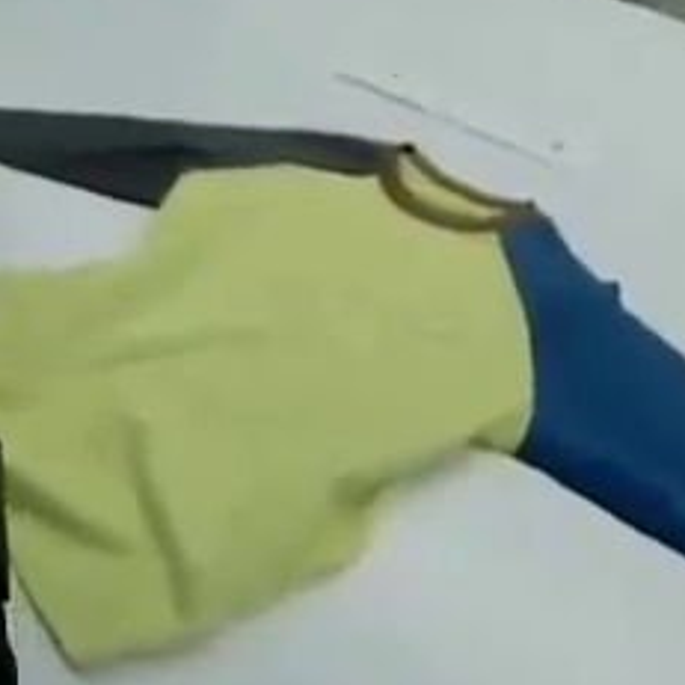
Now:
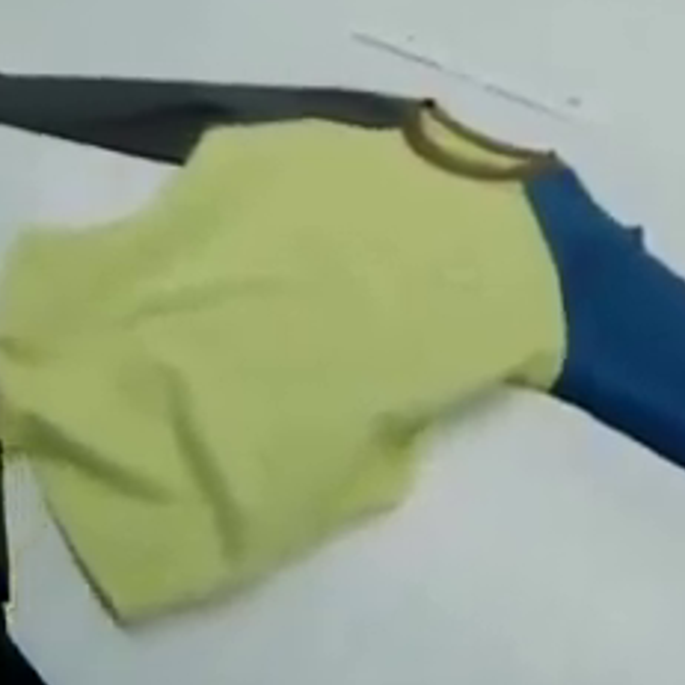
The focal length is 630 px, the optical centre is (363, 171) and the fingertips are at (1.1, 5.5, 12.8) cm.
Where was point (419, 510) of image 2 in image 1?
[376, 571]
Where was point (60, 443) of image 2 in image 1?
[25, 491]
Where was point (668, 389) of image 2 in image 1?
[636, 452]
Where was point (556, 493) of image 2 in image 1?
[515, 558]
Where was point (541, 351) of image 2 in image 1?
[509, 411]
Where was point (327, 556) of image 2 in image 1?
[282, 612]
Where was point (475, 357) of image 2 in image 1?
[448, 413]
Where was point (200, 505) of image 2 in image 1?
[155, 559]
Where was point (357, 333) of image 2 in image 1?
[323, 388]
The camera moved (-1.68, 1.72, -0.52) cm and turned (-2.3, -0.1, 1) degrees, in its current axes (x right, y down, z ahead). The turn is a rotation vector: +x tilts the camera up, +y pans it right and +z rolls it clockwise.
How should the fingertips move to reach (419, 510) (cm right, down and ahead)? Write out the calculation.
Same point in image 1: (376, 571)
Lens distortion: too large to triangulate
Estimated depth ≈ 26.4 cm
Right of the camera ≈ 2.6 cm
Down from the camera ≈ 15.9 cm
From the fingertips = (right, down, depth) - fingertips = (2.6, 15.9, 26.4) - (1.1, 5.5, 12.8) = (1.5, 10.4, 13.6) cm
Between the fingers? no
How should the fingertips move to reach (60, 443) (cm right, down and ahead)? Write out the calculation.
Same point in image 1: (25, 491)
Lens distortion: too large to triangulate
Estimated depth ≈ 27.0 cm
Right of the camera ≈ -15.3 cm
Down from the camera ≈ 13.7 cm
From the fingertips = (right, down, depth) - fingertips = (-15.3, 13.7, 27.0) - (1.1, 5.5, 12.8) = (-16.4, 8.2, 14.2) cm
Between the fingers? no
